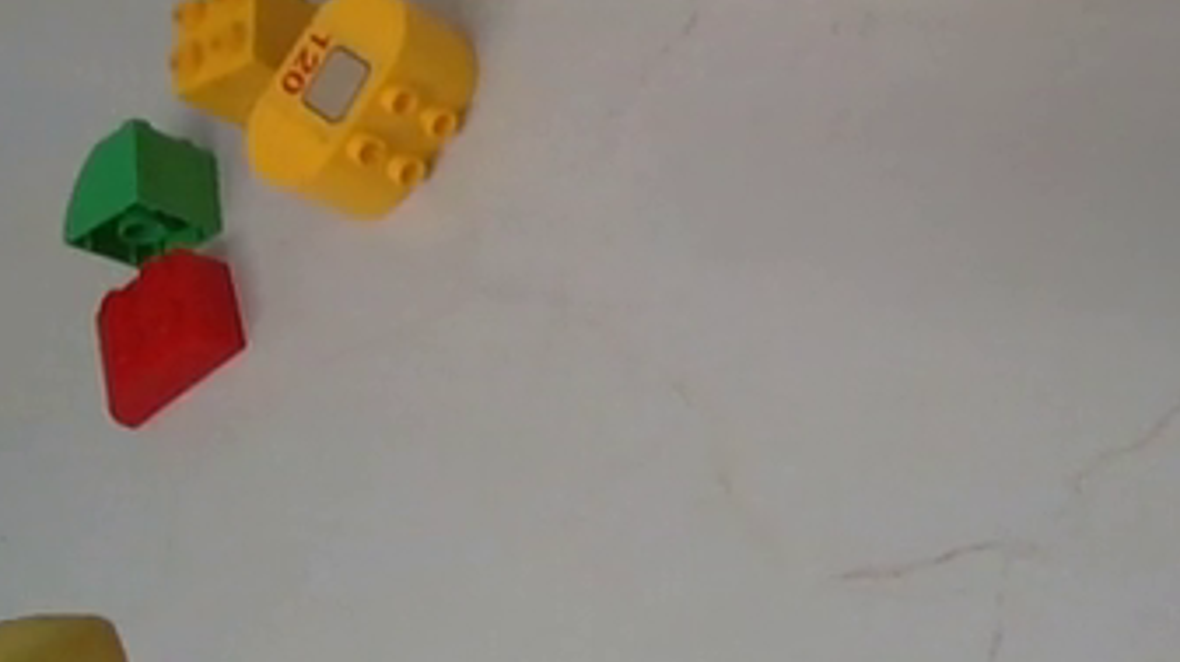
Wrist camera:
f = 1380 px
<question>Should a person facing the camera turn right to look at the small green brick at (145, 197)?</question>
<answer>Yes</answer>
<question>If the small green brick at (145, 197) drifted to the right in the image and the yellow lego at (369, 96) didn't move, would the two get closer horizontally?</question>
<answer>Yes</answer>
